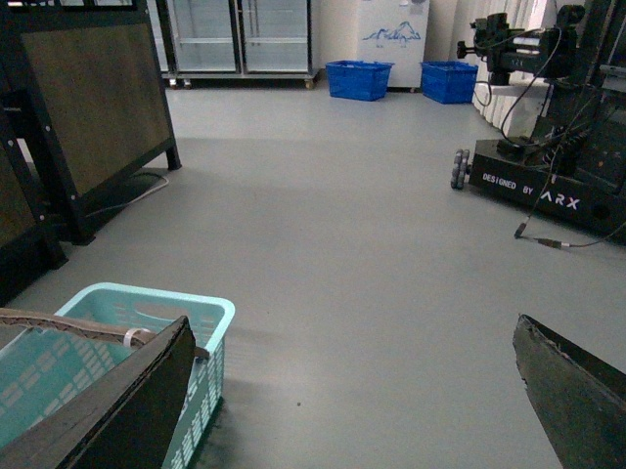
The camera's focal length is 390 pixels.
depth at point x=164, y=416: 85 mm
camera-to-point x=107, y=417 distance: 66 mm
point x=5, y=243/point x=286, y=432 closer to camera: Point x=286, y=432
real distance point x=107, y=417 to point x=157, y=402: 15 mm
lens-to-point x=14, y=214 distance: 951 mm
